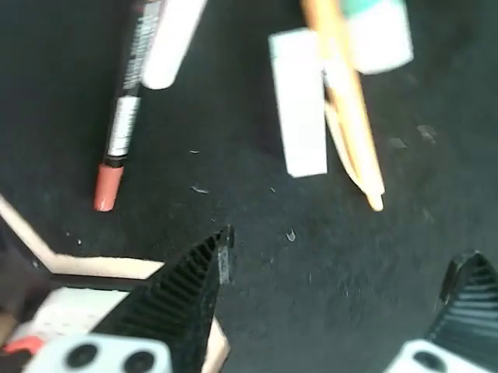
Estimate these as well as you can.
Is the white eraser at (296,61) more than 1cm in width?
yes
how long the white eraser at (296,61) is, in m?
0.073m
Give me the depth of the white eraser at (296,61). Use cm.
16.5cm
